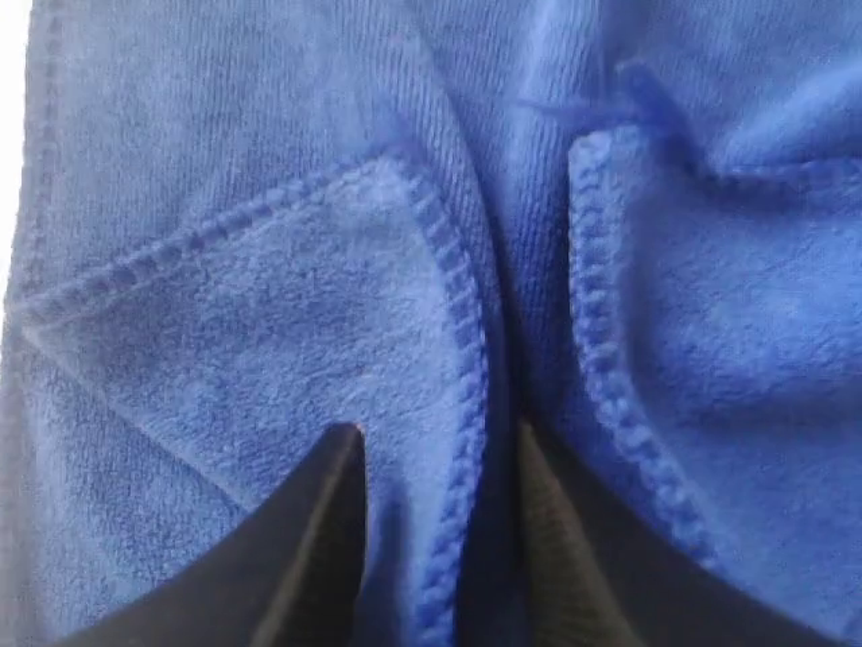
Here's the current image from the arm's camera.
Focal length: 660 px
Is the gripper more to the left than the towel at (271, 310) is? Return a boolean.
false
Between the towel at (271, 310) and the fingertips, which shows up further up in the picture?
the towel at (271, 310)
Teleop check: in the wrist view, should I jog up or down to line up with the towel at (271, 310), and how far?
up by 0.027 m
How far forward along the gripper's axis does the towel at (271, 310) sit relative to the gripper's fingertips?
0.010 m
